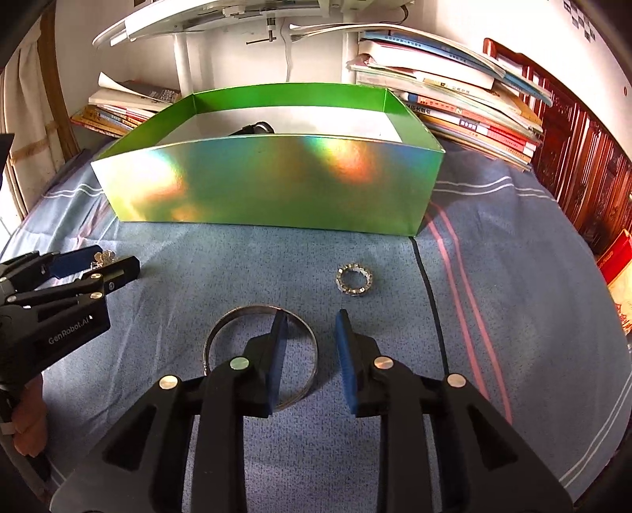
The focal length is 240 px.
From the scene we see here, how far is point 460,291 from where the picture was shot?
140 millimetres

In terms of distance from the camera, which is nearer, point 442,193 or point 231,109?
point 442,193

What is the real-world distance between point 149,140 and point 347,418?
0.309 meters

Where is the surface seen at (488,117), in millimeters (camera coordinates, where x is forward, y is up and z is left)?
(231, 196, -248)

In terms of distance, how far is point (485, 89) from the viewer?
0.209 metres

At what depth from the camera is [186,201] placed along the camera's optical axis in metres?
0.163

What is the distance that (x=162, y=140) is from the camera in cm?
22.8

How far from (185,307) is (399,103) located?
25.9cm

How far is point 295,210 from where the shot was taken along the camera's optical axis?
0.536 ft

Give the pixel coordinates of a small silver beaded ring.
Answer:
[354, 281]

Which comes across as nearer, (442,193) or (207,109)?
(442,193)

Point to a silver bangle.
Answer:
(219, 325)

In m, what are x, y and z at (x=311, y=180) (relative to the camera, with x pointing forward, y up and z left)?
(0.143, 0.047, 0.001)

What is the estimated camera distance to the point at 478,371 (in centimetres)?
10.4

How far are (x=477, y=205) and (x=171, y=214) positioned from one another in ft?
0.918

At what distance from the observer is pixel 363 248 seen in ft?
0.542

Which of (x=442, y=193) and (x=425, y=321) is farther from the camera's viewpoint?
(x=442, y=193)

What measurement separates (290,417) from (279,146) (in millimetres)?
142

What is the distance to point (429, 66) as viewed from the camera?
0.667ft
